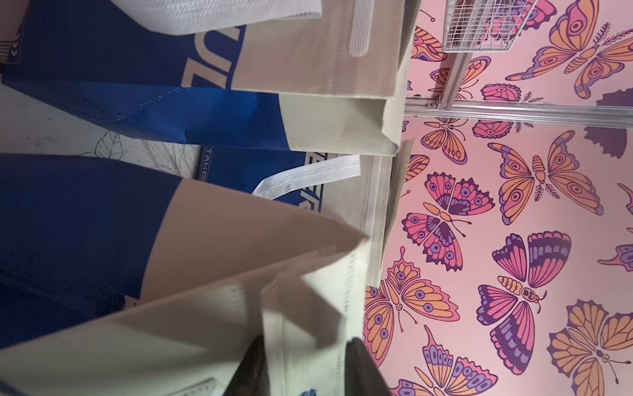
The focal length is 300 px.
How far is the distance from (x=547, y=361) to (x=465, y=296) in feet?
0.618

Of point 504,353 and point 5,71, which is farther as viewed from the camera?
point 504,353

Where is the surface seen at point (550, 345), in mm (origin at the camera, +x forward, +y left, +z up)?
(663, -503, -295)

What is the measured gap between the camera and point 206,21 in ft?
0.510

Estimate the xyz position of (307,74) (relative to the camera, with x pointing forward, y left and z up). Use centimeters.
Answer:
(15.0, 0.5, 6.0)

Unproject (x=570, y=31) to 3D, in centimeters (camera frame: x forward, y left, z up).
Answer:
(56.0, -47.9, 29.5)

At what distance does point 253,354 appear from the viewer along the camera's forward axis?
0.275 ft

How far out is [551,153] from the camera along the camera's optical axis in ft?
2.454

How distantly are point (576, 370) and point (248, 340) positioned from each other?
0.844 metres

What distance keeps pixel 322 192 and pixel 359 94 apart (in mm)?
251

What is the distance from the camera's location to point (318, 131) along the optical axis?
0.206 metres

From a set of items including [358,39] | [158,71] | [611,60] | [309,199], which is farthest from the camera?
[611,60]

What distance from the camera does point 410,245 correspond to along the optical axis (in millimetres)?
770

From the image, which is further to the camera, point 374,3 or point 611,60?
point 611,60

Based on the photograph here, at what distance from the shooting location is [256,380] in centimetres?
7.5

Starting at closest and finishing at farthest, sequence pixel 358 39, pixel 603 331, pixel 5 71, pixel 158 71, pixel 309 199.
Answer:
pixel 358 39 < pixel 158 71 < pixel 5 71 < pixel 309 199 < pixel 603 331

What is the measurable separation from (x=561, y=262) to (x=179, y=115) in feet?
2.729

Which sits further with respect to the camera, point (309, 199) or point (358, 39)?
point (309, 199)

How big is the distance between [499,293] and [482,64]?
1.607 ft

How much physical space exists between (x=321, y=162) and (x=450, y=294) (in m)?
0.541

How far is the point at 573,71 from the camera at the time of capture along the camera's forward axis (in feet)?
2.104

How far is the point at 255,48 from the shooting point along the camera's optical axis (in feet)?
0.515

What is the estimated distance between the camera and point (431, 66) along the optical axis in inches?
27.19
